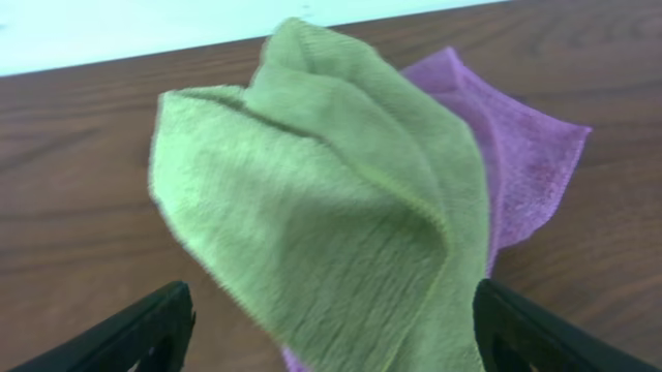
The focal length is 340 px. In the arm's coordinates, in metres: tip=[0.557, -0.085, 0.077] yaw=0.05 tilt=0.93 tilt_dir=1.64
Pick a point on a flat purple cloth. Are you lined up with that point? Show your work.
Flat purple cloth: pixel (528, 164)
Going straight down, the gripper lands at: (331, 333)
Gap right in the picture ≈ 0.115 m
Gap up in the picture ≈ 0.090 m
Picture right, in the arm's axes = (cos(yaw), sin(yaw)) = (cos(0.05), sin(0.05)) = (0.999, 0.050)
Picture up, in the arm's axes = (-sin(yaw), cos(yaw)) = (-0.050, 0.999)
Move = gap right × picture right + gap up × picture up = 0.115 × (0.999, 0.050) + 0.090 × (-0.050, 0.999) = (0.110, 0.096) m
Goal = tip + move = (0.557, -0.085) + (0.110, 0.096) = (0.667, 0.011) m
Length of the move = √(0.110² + 0.096²) = 0.146 m
Lined up (within 0.02 m)? 0.146 ≥ 0.02, so no
